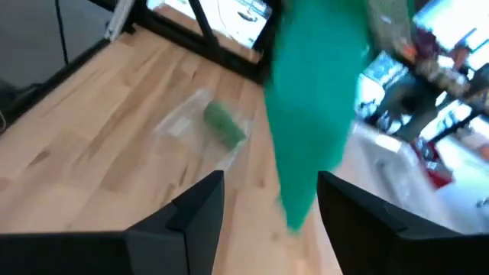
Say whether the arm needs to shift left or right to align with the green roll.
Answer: left
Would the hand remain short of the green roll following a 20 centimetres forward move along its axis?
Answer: yes
